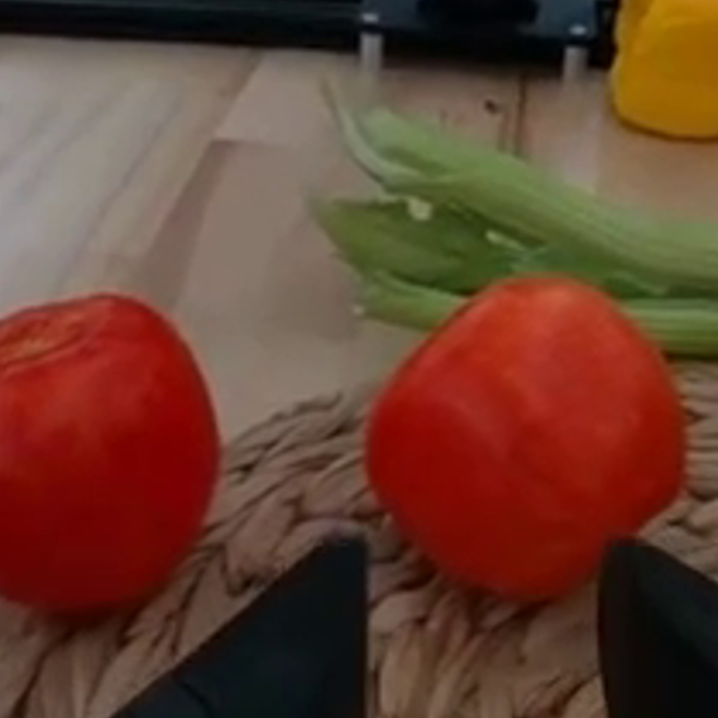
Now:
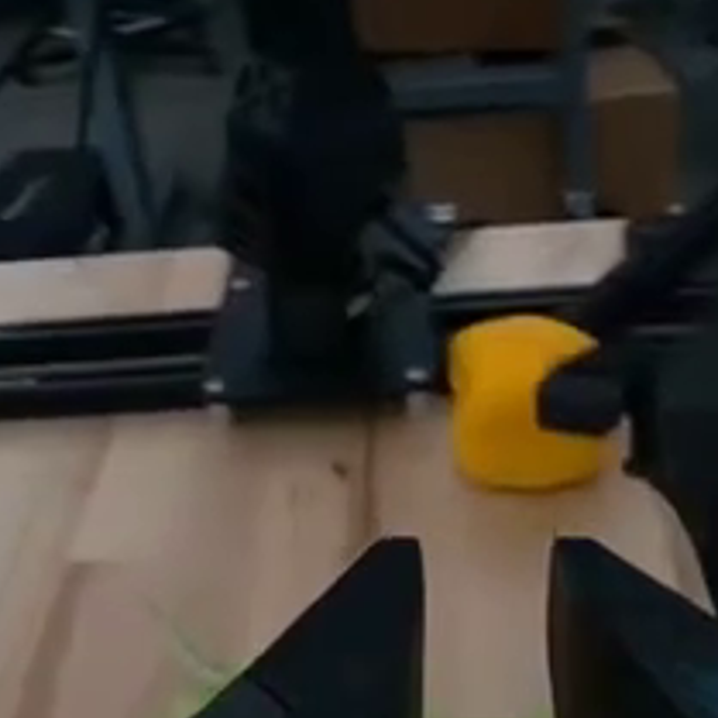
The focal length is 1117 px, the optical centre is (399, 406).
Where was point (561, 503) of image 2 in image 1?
[716, 150]
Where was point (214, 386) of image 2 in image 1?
[370, 17]
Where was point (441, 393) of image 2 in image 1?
[602, 51]
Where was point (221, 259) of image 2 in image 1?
out of view
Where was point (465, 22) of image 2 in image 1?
out of view
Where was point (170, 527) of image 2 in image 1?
[318, 124]
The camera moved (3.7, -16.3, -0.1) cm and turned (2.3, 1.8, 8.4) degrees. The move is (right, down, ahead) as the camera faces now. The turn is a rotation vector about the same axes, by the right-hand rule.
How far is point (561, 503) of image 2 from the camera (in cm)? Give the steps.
Match in image 1: (716, 150)
Lens distortion: small
Corrected for the turn = (716, 150) rotated by (-2.3, -1.8, -8.4) degrees = (639, 158)
Disparity in y = 158 - 503 = -345 px
Pixels from centre = 158 - 406 = -248 px
Depth = (focal length × move down - pixels from centre × move ahead) / disparity = (1117 × (-16.3) - (-248) × (-0.1)) / (-345) = (-18207.1 - 24.8) / (-345) = -18231.9 / (-345) = 52.8 cm
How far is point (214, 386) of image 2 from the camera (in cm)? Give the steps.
Match in image 1: (370, 17)
Lens distortion: small
Corrected for the turn = (370, 17) rotated by (-2.3, -1.8, -8.4) degrees = (283, 77)
Disparity in y = 77 - 386 = -309 px
Pixels from centre = 77 - 406 = -329 px
Depth = (focal length × move down - pixels from centre × move ahead) / disparity = (1117 × (-16.3) - (-329) × (-0.1)) / (-309) = (-18207.1 - 32.9) / (-309) = -18240 / (-309) = 59.0 cm
